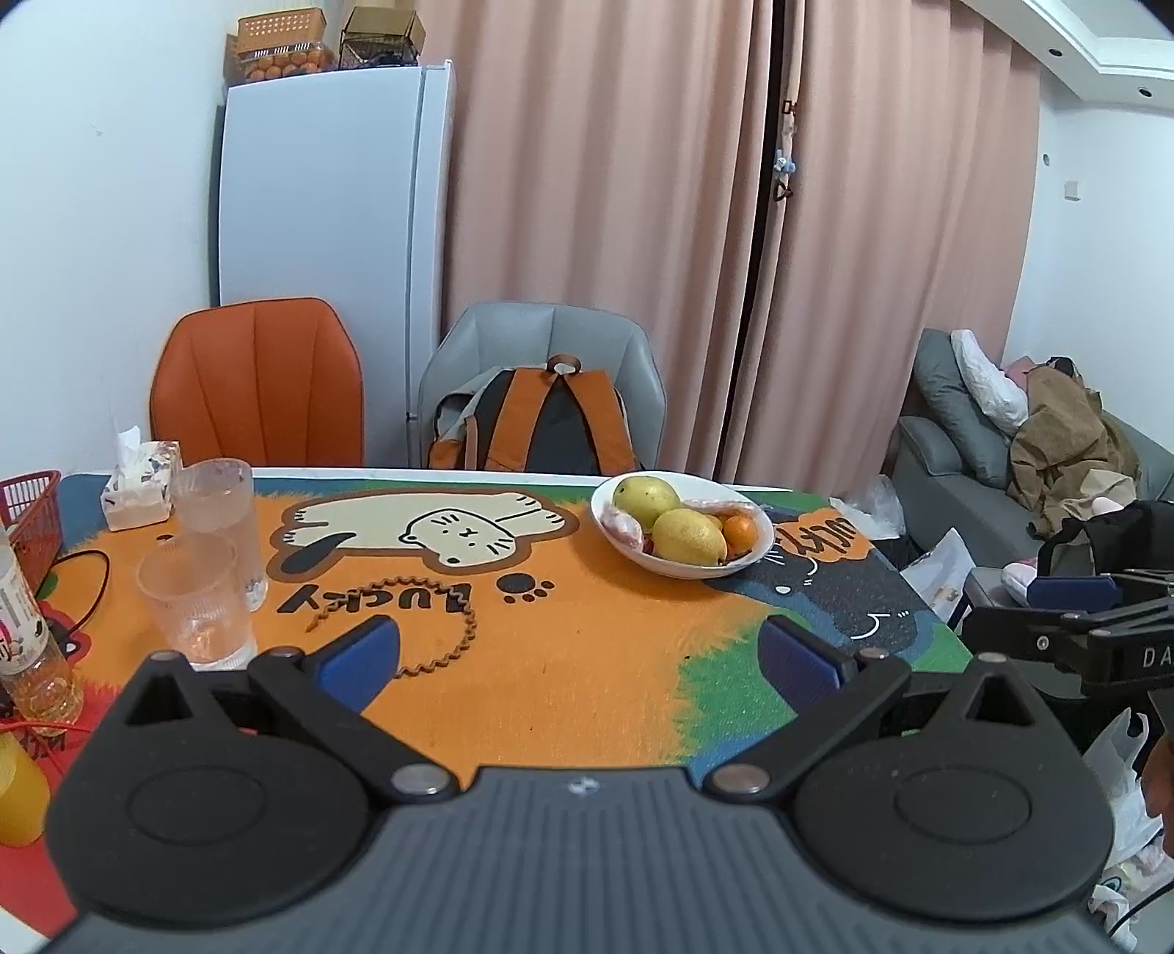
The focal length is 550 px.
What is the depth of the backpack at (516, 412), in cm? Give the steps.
Real span ≈ 34.4 cm
Endpoints: (436, 409), (625, 417)
Span in pixels = sqrt((625 - 436)^2 + (417 - 409)^2) = 189 px
Distance from the camera = focal length * real span / span in pixels = 550 * 34.4 / 189 = 100.1 cm
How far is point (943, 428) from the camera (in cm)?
189.0
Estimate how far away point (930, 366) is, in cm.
192.8
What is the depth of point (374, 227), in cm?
104.1
